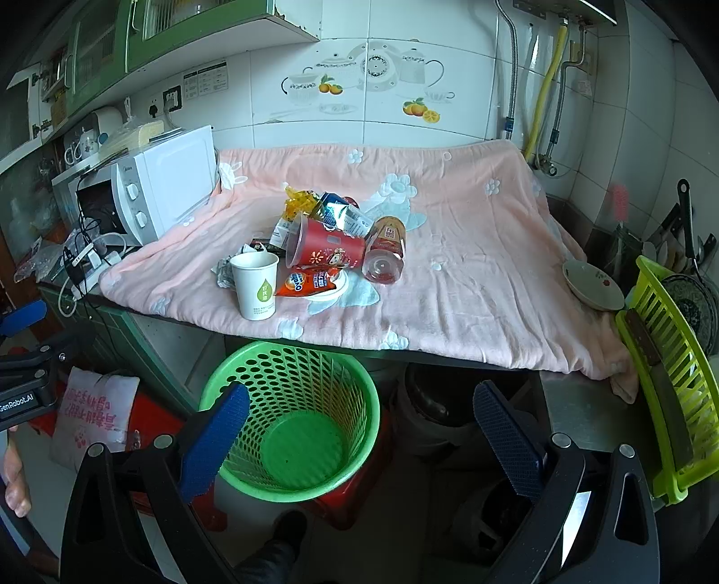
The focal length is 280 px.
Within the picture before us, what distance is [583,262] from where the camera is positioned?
51.8cm

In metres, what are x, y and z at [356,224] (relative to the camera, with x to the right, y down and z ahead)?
(-0.005, -0.144, 0.480)

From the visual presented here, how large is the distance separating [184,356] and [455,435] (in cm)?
80.9

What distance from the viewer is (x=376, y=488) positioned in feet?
2.770

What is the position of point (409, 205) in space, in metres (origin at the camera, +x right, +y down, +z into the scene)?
(0.137, -0.270, 0.707)

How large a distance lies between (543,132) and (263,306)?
790 millimetres

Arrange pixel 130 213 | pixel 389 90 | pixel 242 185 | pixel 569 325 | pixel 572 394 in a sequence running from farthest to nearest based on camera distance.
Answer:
1. pixel 242 185
2. pixel 389 90
3. pixel 130 213
4. pixel 569 325
5. pixel 572 394

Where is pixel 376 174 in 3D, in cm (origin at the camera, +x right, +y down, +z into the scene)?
(4.8, -34.6, 67.5)

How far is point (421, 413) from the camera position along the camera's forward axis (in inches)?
27.94

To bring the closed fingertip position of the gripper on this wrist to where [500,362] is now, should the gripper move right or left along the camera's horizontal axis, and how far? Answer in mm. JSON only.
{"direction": "right", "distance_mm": 198}

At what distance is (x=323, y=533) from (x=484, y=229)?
1.064 m

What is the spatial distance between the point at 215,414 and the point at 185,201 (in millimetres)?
704

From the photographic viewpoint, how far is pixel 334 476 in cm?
30.2

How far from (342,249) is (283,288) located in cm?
11.2

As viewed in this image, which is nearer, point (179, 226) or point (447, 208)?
point (179, 226)

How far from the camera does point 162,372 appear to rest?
598mm

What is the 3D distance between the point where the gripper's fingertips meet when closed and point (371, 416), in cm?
26.7

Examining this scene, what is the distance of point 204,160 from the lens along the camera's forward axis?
599mm

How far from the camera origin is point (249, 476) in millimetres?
345

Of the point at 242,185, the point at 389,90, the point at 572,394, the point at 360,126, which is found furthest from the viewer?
the point at 242,185

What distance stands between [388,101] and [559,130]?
0.477m

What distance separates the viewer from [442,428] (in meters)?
0.682

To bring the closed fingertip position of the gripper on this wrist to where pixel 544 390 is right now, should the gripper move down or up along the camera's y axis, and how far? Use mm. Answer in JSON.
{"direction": "down", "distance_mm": 86}

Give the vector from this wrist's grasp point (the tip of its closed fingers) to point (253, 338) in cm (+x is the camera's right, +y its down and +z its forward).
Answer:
(-15.3, 1.1, 24.8)

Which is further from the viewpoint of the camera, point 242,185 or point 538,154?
point 242,185

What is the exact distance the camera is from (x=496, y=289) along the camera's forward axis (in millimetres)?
465
